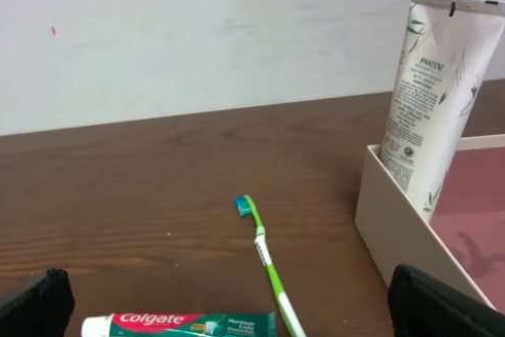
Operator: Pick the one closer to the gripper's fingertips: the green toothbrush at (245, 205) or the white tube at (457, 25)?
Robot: The white tube.
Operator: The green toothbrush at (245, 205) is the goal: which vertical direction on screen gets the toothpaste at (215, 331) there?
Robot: Up.
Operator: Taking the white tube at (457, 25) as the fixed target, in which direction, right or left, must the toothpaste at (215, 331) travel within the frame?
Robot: Right.
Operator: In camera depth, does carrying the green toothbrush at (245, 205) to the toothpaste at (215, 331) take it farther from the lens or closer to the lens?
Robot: Closer.
